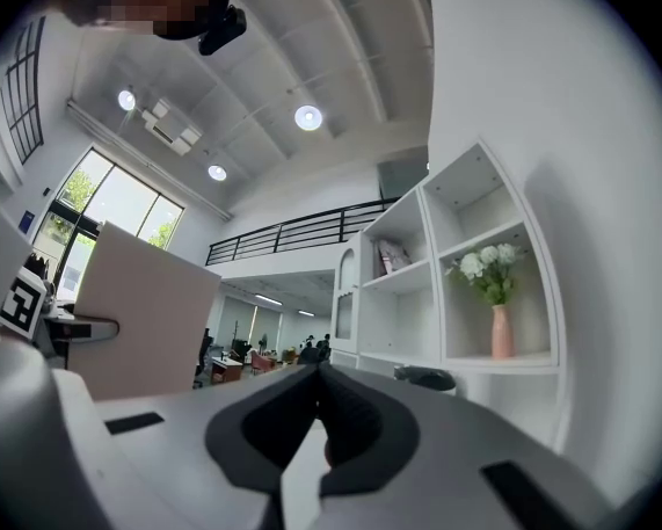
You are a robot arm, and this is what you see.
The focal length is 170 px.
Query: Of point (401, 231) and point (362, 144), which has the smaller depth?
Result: point (401, 231)
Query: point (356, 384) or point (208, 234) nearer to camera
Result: point (356, 384)
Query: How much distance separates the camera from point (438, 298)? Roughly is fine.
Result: approximately 0.5 m
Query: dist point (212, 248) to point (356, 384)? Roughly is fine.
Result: approximately 6.1 m
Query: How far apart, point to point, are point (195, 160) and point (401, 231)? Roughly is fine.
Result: approximately 6.3 m
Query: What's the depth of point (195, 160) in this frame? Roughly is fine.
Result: approximately 4.1 m
